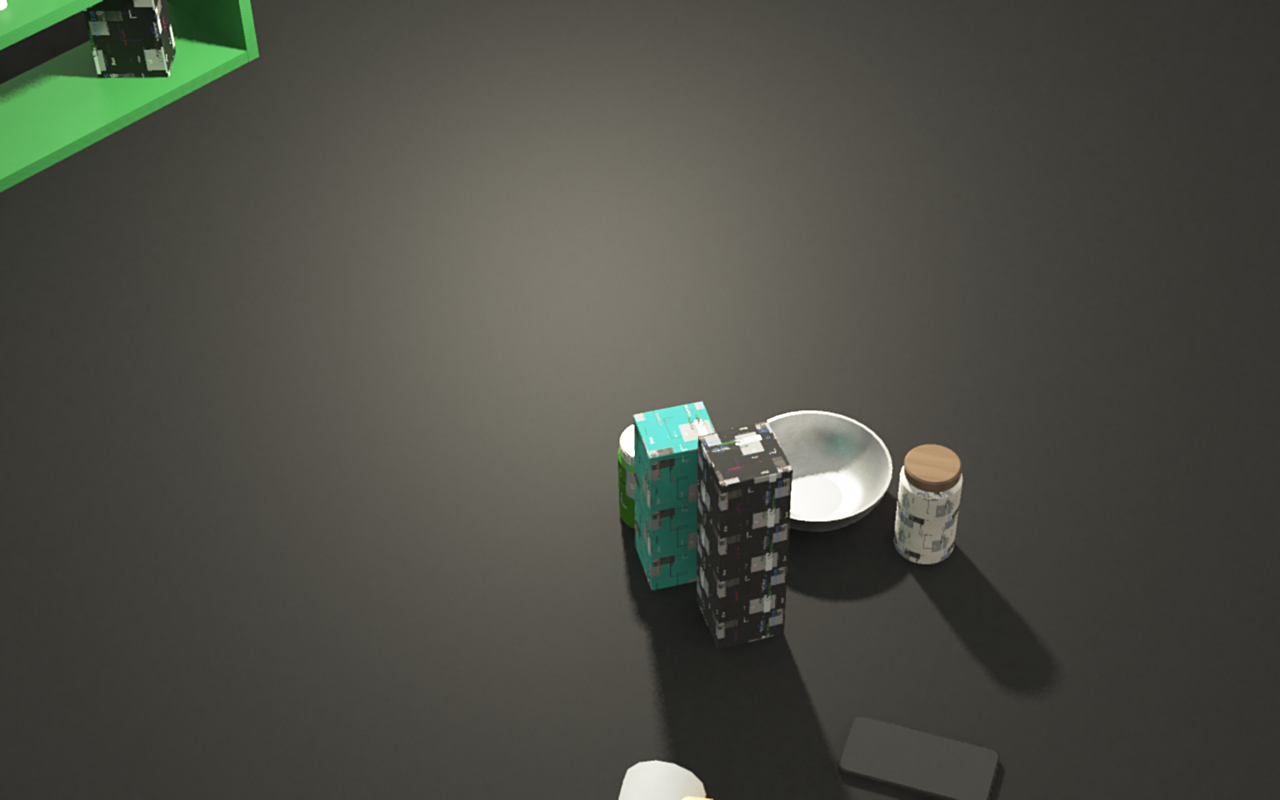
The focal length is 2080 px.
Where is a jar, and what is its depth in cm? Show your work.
Location: (928, 504)
Opposite edges: (898, 500), (958, 507)
Size in pixels = √((958 - 898)² + (507 - 500)²) = 60 px
Real size ≈ 6.0 cm
Distance = focal length × real size / size in pixels = 2080 × 6.0 / 60 = 208.0 cm
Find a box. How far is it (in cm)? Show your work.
Location: (742, 533)
Opposite edges: (697, 534), (788, 535)
Size in pixels = √((788 - 697)² + (535 - 534)²) = 91 px
Real size ≈ 9.2 cm
Distance = focal length × real size / size in pixels = 2080 × 9.2 / 91 = 210.3 cm
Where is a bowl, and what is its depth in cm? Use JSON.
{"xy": [831, 468], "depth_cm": 225.3}
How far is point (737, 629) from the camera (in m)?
2.07
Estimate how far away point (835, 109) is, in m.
2.75
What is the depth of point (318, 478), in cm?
226.0
